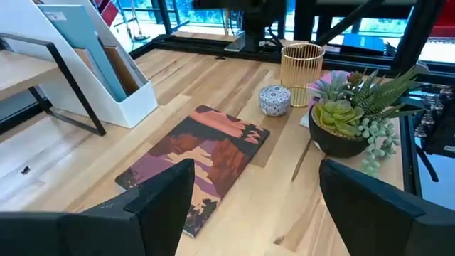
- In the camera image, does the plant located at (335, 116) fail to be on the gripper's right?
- no
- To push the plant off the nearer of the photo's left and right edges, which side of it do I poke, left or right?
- left
